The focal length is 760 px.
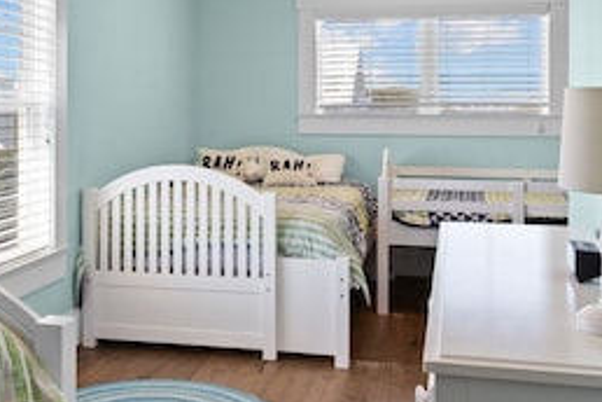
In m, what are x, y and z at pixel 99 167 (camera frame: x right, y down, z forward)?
(-1.02, -0.17, 3.76)

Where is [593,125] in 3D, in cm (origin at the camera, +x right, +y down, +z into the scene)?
(48, -13, 128)

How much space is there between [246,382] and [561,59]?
3.05m

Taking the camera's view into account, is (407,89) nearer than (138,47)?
No

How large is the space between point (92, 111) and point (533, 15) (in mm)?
2972

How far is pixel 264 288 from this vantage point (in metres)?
3.51

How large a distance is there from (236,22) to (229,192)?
6.99 feet

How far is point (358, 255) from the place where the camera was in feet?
13.0

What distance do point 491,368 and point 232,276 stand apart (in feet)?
7.99

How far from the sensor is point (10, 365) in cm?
137

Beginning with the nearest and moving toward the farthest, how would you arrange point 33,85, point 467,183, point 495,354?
point 495,354 < point 33,85 < point 467,183

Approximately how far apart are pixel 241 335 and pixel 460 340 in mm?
2369

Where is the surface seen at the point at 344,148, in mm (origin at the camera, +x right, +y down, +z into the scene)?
(288, -373, 5238)

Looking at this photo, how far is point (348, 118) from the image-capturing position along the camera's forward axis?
5213 millimetres

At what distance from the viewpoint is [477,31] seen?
5.05m

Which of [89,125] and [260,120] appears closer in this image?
[89,125]

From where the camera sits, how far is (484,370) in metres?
1.18

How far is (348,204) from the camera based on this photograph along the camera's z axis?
14.1ft

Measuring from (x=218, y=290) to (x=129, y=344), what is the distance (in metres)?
0.55

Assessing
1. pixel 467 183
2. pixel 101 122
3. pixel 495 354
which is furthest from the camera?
pixel 467 183

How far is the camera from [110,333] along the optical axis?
3.64 meters

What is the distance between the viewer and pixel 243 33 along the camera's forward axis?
5237mm

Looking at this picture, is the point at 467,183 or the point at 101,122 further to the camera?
the point at 467,183
